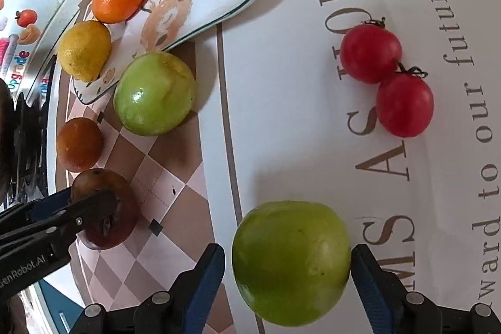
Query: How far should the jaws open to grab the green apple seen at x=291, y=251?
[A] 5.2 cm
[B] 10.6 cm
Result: A
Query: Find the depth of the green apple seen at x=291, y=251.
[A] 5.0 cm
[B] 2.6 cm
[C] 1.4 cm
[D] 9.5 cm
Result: D
